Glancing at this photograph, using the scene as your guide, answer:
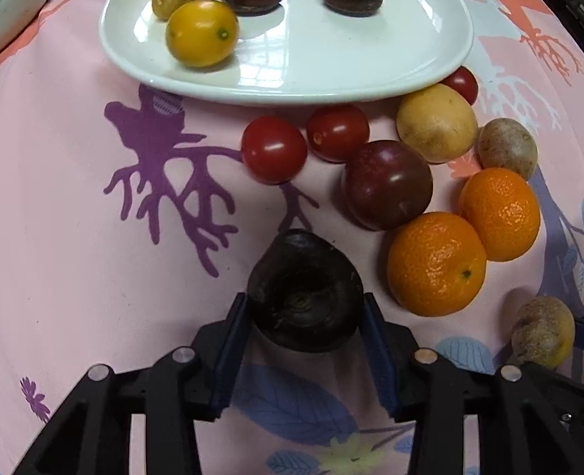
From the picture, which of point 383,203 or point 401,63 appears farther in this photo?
point 401,63

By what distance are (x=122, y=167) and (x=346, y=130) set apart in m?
0.115

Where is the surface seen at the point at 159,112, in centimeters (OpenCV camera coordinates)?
(-7.4, -6.8, 14.3)

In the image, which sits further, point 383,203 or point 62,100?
point 62,100

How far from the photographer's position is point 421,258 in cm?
10.5

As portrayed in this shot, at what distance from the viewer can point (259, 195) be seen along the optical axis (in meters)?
0.135

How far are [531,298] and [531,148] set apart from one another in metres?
0.090

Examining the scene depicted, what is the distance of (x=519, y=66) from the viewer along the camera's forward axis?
0.547 feet

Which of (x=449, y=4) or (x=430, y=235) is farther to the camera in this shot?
(x=449, y=4)

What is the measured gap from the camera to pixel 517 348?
10.6 centimetres

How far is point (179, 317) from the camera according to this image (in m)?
0.126

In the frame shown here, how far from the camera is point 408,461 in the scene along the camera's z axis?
115 mm

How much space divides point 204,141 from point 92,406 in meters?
0.126

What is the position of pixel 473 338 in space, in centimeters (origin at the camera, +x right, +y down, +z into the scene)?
(9.5, 5.5, 13.0)

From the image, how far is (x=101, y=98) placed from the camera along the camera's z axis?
0.468 feet

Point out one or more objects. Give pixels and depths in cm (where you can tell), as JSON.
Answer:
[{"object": "white plate", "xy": [352, 57], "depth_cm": 14.9}, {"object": "dark plum", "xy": [385, 189], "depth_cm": 11.1}, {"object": "dark brown water chestnut", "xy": [303, 291]}, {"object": "white lidded dish", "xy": [1, 8]}]

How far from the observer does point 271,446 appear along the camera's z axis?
11.6 centimetres
